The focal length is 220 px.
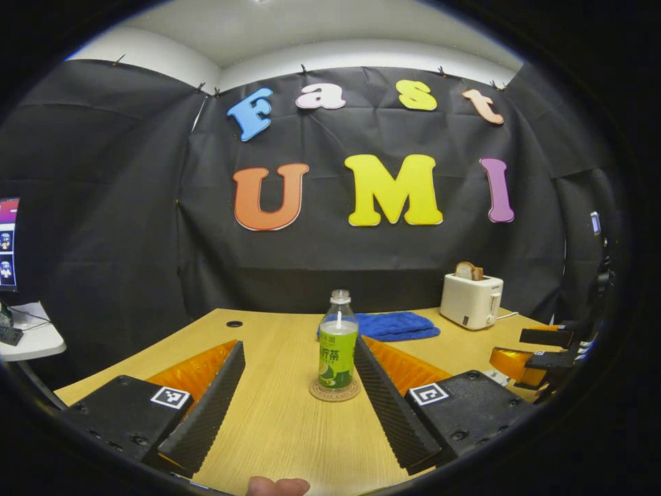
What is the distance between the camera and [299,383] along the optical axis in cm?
31.6

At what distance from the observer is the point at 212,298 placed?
75.3 centimetres

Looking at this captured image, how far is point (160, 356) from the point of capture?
0.307m

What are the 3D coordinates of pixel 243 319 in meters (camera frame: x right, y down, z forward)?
(-0.275, 0.264, 0.635)

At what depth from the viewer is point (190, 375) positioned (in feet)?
0.254

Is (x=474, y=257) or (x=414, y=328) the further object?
(x=474, y=257)

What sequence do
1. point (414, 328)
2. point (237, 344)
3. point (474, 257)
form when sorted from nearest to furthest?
point (237, 344), point (414, 328), point (474, 257)

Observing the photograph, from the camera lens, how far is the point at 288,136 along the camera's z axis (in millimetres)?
783

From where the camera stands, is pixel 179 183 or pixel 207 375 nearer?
pixel 207 375

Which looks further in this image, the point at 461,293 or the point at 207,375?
the point at 461,293

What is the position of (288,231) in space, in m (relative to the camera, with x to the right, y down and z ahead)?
(-0.142, -0.067, 0.744)

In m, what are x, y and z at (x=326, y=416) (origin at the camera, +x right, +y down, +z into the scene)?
(0.007, 0.272, 0.227)

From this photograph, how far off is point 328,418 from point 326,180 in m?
0.759

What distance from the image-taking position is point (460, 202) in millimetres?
719

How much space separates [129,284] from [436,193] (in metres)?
1.163

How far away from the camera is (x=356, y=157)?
74.0 centimetres

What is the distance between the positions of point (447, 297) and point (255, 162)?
0.896 meters

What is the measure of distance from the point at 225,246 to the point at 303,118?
68.4 cm

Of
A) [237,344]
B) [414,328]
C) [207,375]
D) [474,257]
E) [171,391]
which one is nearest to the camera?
[171,391]

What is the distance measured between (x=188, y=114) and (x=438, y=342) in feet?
4.876

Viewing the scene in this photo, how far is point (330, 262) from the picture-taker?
732mm

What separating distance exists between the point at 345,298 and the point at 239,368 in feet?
0.656

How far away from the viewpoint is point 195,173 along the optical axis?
0.775 meters
